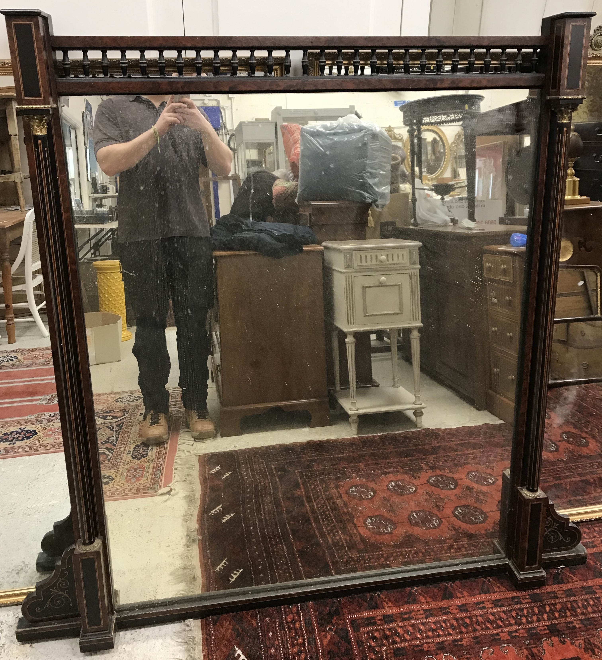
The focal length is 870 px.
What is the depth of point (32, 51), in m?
1.67
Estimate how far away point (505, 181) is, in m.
1.95
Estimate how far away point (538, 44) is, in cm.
184.1
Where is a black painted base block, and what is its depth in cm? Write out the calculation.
Position in the image: (47, 630)
Opposite edges: (15, 632), (80, 627)
Size in the image = √((80 − 15)² + (632 − 627)²) = 65 px
Actual size ≈ 14.8 cm
Depth = focal length × actual size / size in the image = 870 × 14.8 / 65 = 198.1 cm
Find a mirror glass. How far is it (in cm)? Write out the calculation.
Position in the image: (299, 327)
Opposite edges: (275, 581), (323, 94)
Size in the image = √((323 − 275)² + (581 − 94)²) = 489 px
Actual size ≈ 109.8 cm
Depth = focal length × actual size / size in the image = 870 × 109.8 / 489 = 195.3 cm
